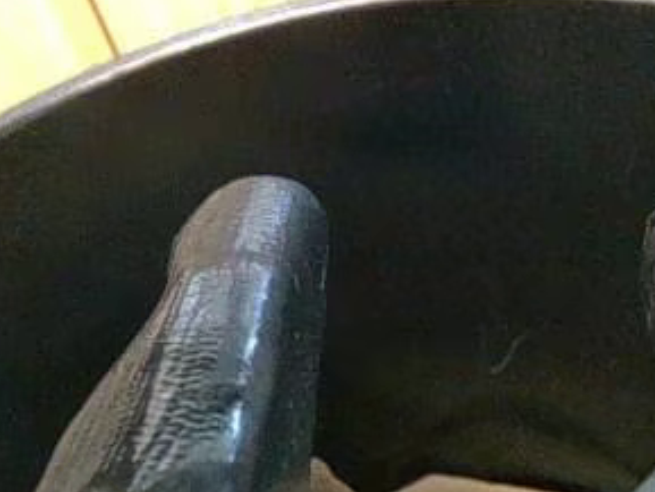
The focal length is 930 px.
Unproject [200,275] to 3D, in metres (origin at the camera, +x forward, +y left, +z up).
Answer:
(0.075, 0.010, -0.002)

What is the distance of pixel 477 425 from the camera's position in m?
0.317

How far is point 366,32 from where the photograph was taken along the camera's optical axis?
0.680ft

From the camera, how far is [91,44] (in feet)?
4.376

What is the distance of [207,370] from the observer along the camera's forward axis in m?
0.066

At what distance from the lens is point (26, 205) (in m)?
0.222

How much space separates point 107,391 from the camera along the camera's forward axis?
69mm

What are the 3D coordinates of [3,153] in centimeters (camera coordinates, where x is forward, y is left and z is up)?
(20.9, 7.1, 2.1)

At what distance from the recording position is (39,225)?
8.95 inches

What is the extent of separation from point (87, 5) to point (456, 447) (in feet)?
3.657

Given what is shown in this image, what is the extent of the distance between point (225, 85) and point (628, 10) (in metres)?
0.093

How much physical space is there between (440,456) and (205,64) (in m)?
0.179

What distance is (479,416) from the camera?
31.4cm

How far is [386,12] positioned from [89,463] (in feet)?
0.513

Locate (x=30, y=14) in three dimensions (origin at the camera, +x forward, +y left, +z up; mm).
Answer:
(1250, 398, 313)

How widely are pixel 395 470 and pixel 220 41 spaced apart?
0.185m

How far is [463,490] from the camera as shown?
33.1cm
